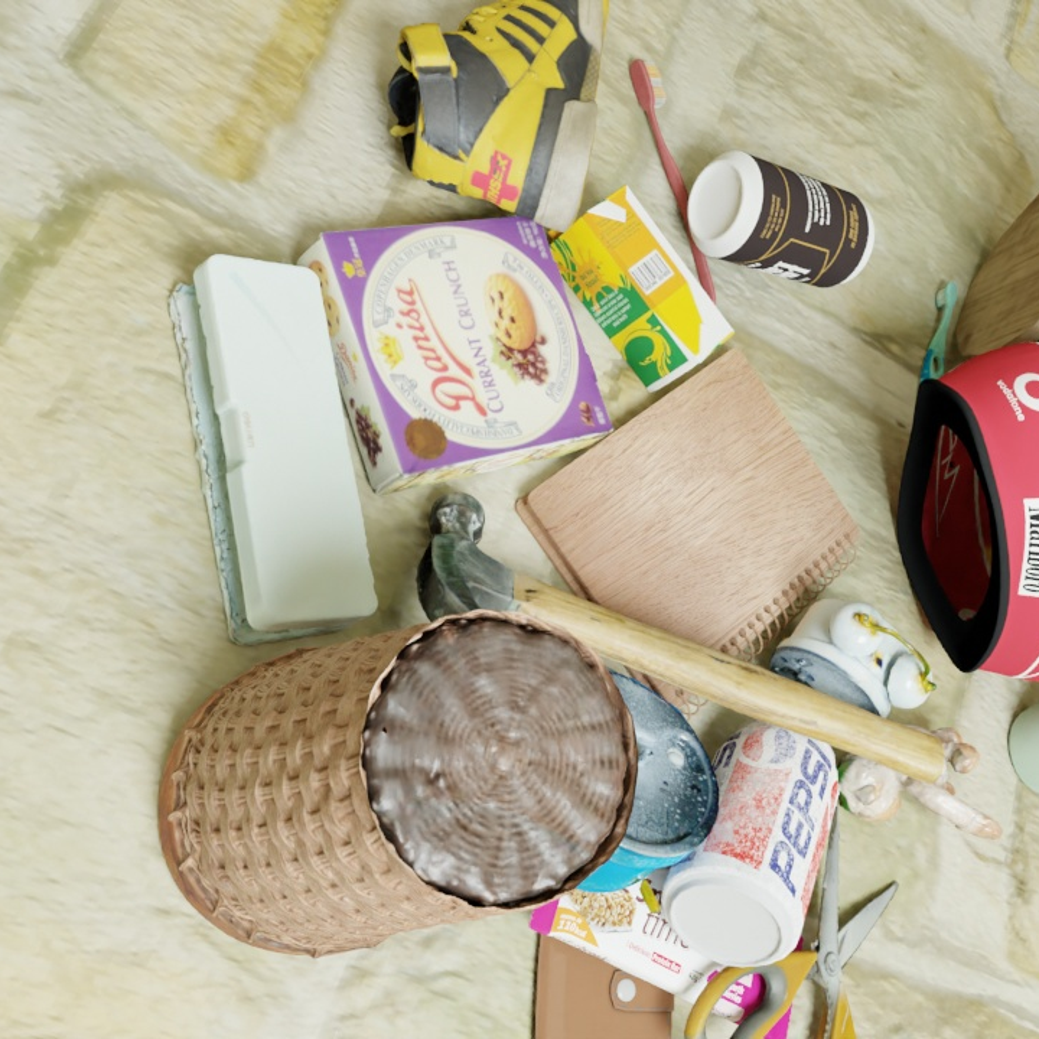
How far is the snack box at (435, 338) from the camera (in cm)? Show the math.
Opposite edges: (415, 224), (493, 470)
Real span ≈ 15.1 cm
Apparent span = √((493 - 415)² + (470 - 224)²) = 258 px
Focal length ≈ 1320 px
Depth = focal length × real span / apparent span = 1320 × 15.1 / 258 = 77.3 cm
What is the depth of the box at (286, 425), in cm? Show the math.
Opposite edges: (234, 255), (306, 637)
Real span ≈ 20.2 cm
Apparent span = √((306 - 234)² + (637 - 255)²) = 389 px
Depth = focal length × real span / apparent span = 1320 × 20.2 / 389 = 68.5 cm
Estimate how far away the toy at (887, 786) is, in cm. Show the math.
Opposite edges: (841, 798), (999, 824)
Real span ≈ 10.4 cm
Apparent span = √((999 - 841)² + (824 - 798)²) = 160 px
Depth = focal length × real span / apparent span = 1320 × 10.4 / 160 = 85.8 cm
